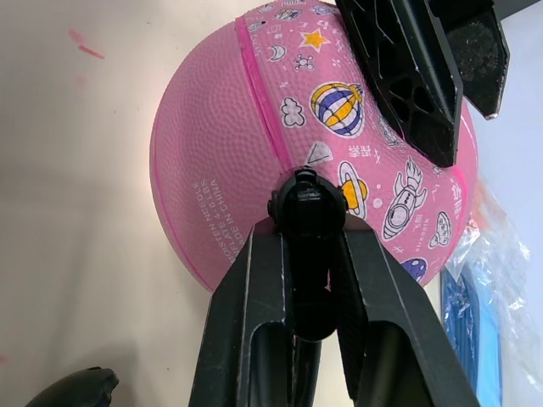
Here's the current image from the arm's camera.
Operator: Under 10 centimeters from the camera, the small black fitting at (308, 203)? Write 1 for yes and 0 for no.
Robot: 1
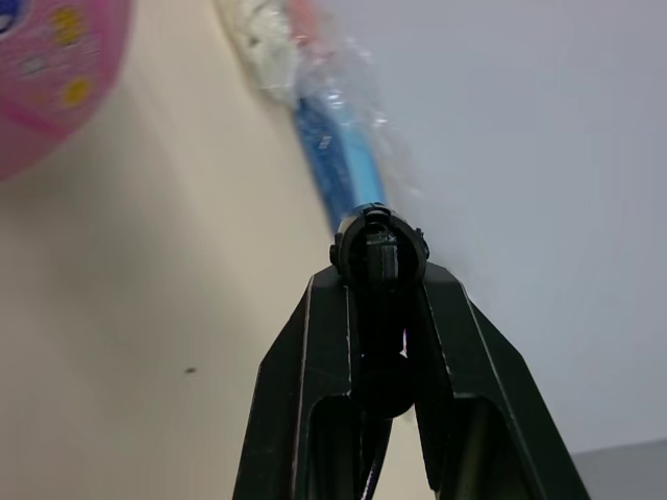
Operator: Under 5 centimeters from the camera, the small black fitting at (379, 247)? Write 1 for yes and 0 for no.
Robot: 0
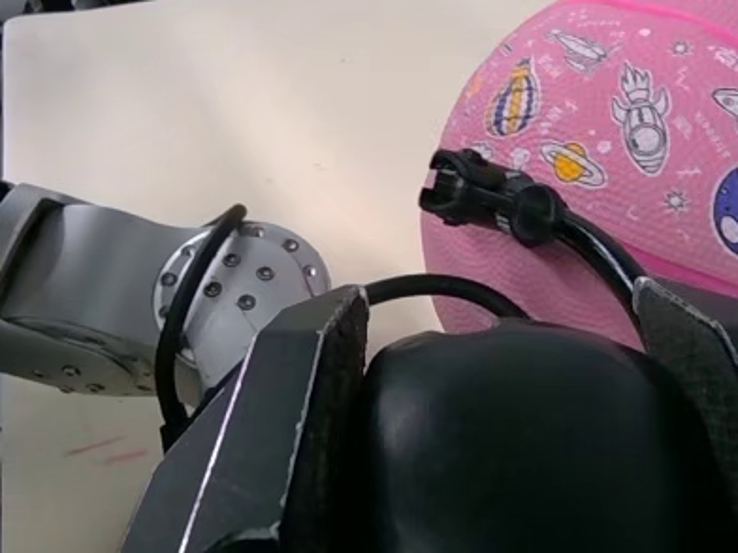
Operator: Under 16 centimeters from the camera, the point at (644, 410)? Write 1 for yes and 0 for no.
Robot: 1
